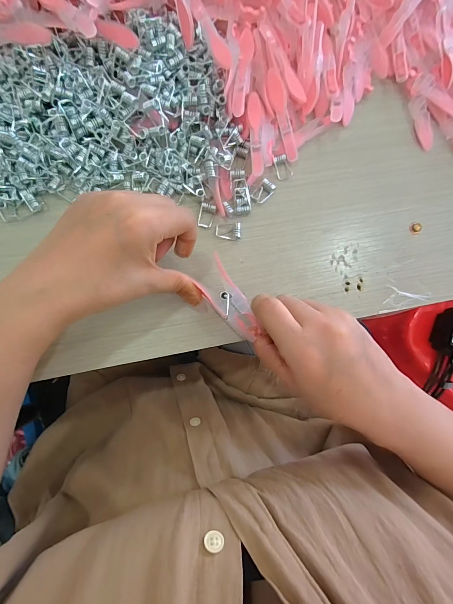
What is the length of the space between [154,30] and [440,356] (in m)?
0.632

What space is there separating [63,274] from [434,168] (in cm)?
35.9

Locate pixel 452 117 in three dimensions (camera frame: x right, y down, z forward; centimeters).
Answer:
(22.3, -18.1, 32.9)

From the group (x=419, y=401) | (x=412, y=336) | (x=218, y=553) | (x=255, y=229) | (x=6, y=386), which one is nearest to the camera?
(x=218, y=553)

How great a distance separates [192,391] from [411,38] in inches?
16.99

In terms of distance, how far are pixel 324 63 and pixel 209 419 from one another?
0.360 m

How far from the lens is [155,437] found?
0.997ft

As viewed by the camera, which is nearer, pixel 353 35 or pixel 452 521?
pixel 452 521

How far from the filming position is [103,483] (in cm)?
27.0

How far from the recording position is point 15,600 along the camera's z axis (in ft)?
0.477

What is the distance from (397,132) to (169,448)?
39.2 centimetres

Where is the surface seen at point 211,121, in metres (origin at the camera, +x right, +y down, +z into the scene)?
(-0.015, -0.163, 0.290)

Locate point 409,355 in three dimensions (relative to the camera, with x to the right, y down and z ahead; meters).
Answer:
(0.339, 0.104, 0.580)

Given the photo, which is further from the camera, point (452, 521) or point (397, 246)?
point (397, 246)

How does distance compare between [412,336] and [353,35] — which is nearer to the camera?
[353,35]

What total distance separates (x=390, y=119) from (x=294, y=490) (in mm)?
361

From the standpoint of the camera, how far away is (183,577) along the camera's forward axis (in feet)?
0.479

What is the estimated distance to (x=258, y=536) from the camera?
0.539 ft

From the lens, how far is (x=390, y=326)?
628mm

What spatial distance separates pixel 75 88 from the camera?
0.880ft

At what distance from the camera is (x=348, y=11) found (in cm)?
31.4

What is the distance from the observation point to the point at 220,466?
26.0cm

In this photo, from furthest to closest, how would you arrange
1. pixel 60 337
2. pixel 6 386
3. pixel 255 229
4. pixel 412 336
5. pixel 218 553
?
1. pixel 412 336
2. pixel 255 229
3. pixel 60 337
4. pixel 6 386
5. pixel 218 553
